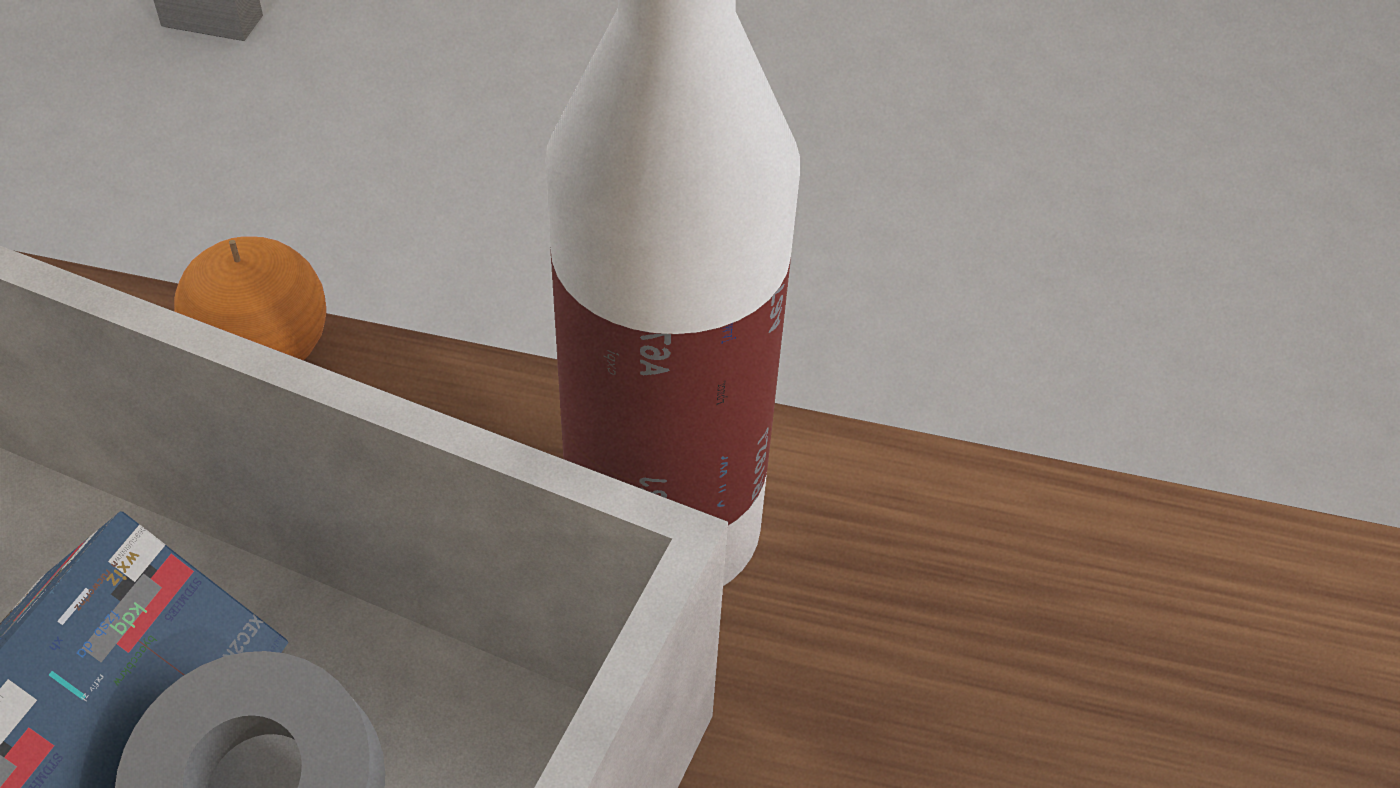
Say the depth of the point at column 449, row 663. I need it in centimetres.
Roughly 53.4 centimeters.
If you stretched a string from the point at column 366, row 185 straight to the point at column 449, row 663, how long would it be? I need it in centimetres.
Roughly 163.5 centimeters.
Camera-to-point at column 1082, row 489 range? I need it in centimetres.
Roughly 59.8 centimeters.
